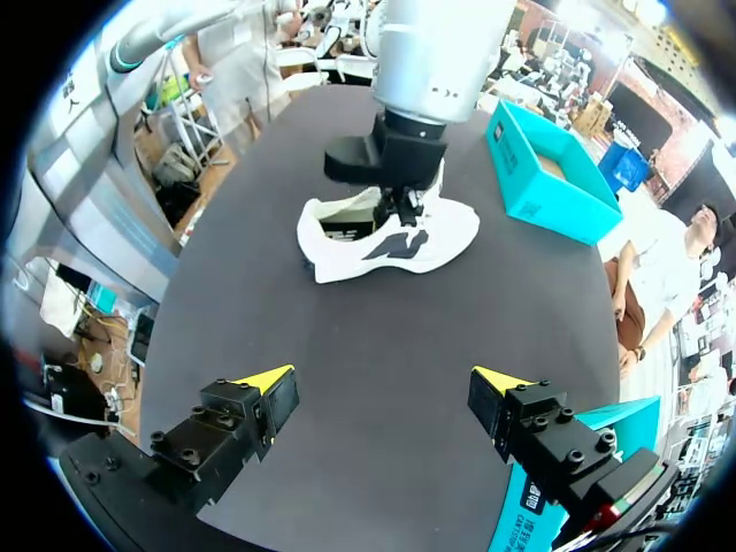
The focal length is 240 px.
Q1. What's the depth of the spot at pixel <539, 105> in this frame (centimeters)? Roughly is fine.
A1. 246 centimeters

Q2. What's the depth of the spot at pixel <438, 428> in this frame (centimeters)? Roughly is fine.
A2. 28 centimeters

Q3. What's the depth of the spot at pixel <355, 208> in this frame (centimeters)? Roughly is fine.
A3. 34 centimeters

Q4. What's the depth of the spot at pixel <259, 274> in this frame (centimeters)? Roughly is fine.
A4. 35 centimeters

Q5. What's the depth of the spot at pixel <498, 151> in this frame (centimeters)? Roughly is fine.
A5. 50 centimeters

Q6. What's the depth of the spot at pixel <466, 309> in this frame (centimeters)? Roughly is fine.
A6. 36 centimeters

